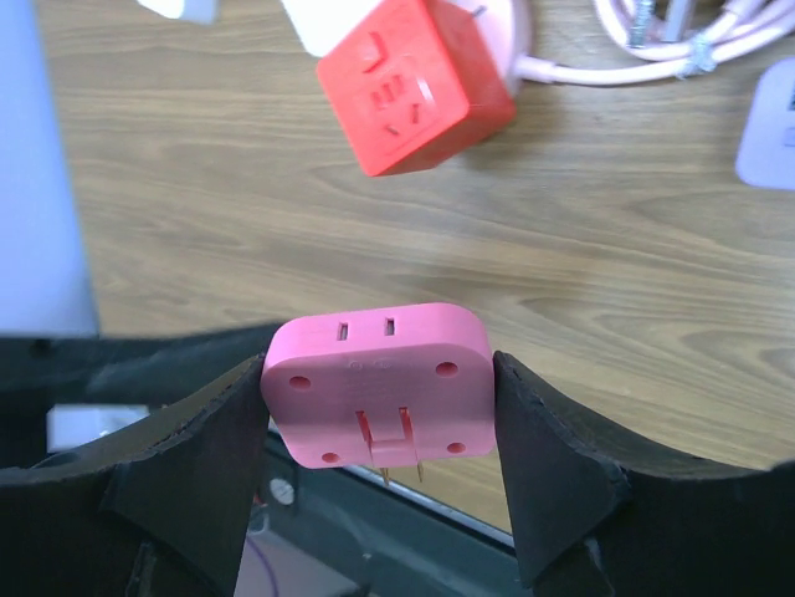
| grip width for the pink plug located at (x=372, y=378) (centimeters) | 6 |
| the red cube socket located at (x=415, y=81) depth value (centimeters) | 20 |
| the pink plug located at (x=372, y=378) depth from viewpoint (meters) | 0.13 |
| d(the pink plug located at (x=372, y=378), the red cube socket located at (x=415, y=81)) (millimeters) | 136 |
